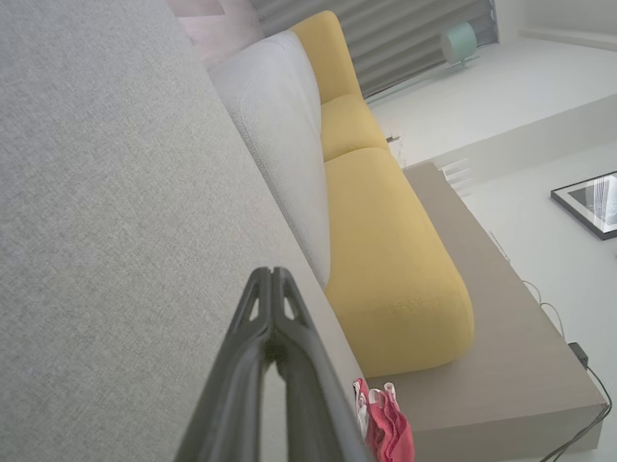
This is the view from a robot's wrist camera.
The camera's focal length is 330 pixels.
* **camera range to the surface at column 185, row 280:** 23.4 centimetres.
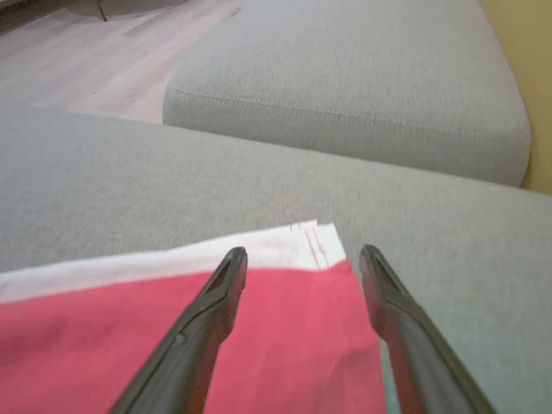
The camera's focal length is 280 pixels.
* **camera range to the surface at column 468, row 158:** 34.9 centimetres.
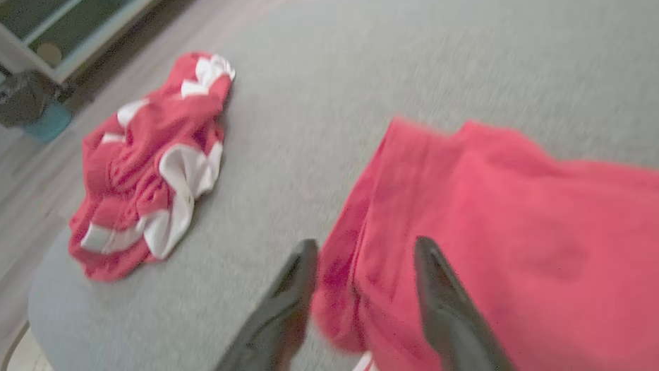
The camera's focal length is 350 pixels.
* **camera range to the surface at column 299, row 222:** 21.8 centimetres.
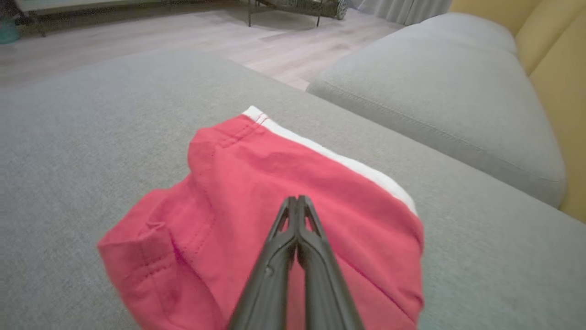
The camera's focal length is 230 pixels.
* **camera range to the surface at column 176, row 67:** 37.1 centimetres.
